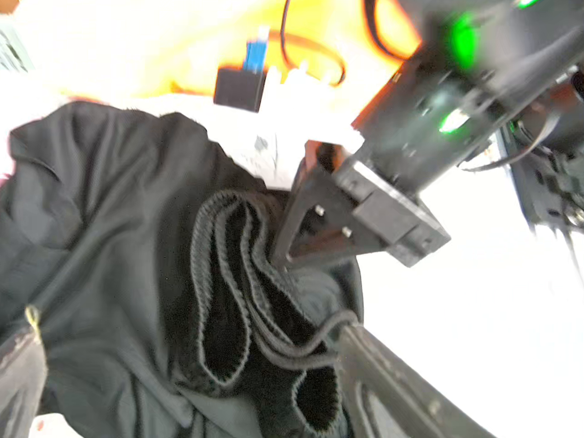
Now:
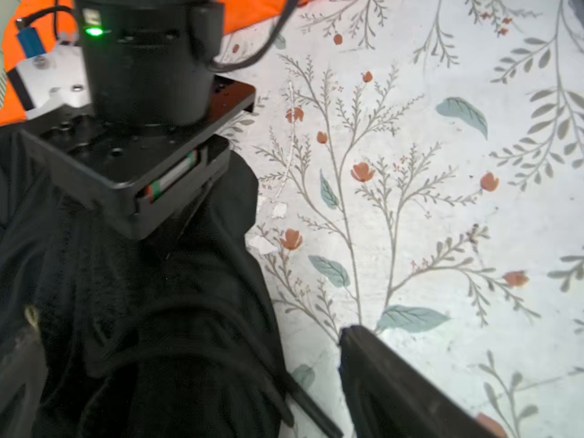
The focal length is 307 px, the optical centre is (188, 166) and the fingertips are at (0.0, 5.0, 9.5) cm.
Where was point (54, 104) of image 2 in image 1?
[270, 115]
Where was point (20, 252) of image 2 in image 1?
[110, 234]
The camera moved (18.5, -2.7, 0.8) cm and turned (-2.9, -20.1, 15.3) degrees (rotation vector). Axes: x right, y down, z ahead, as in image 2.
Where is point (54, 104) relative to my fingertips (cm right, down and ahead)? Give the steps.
Match in image 1: (270, 115)
Lens distortion: small
With the camera's turn undone = (270, 115) rotated by (2.9, 20.1, -15.3) degrees = (380, 49)
Parallax in x = 380 - 54 = 326 px
Pixels from centre = 380 - 188 = 192 px
Depth = (focal length * move right - pixels from centre * move ahead) / parallax = (307 * 18.5 - 192 * 0.8) / 326 = (5679.5 - 153.6) / 326 = 5525.9 / 326 = 17.0 cm
Right of the camera: about -7.4 cm
Down from the camera: about -3.2 cm
Offset = (right, down, depth) - fingertips = (-7.4, -3.2, 17.0) - (0.0, 5.0, 9.5) = (-7.4, -8.2, 7.5) cm
Between the fingers? no
